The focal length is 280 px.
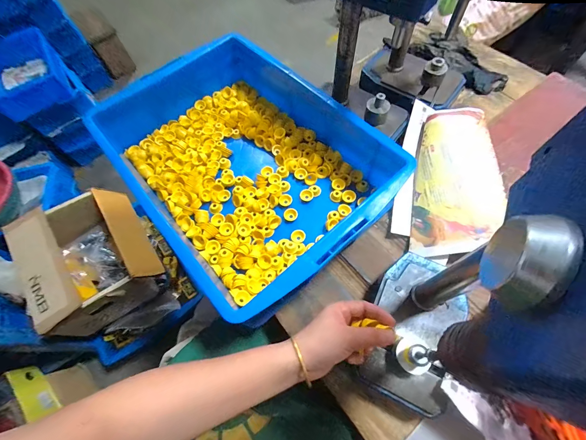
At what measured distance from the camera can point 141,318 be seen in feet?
2.82

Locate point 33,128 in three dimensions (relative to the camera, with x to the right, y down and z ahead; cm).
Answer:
(-101.0, -35.7, 107.9)

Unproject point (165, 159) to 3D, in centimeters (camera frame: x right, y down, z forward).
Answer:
(-26.1, -12.3, 56.7)

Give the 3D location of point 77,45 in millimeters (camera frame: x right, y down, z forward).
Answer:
(-1023, -830, 1320)

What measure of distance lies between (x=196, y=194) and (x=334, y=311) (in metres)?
0.34

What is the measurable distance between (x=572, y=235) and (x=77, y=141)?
159.5 cm

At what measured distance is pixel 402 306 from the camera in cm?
39.8

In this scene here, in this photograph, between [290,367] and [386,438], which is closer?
[290,367]

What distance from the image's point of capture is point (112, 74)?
5.555 feet

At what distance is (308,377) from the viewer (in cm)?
30.4

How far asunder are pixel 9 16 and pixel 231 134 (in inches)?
41.91

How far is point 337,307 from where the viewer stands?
33.9 cm

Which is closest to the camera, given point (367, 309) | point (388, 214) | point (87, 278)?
point (367, 309)

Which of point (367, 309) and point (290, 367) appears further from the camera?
point (367, 309)

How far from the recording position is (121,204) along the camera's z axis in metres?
0.93

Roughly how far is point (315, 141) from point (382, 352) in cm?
39.3

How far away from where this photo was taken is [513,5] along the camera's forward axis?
3.850 ft

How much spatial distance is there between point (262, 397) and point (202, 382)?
0.07 m

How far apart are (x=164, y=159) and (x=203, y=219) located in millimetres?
175

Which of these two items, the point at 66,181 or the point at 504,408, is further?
the point at 66,181

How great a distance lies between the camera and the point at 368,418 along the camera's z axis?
381mm

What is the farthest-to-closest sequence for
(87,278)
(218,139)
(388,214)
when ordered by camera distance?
(87,278), (218,139), (388,214)

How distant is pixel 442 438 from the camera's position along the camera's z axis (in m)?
0.36
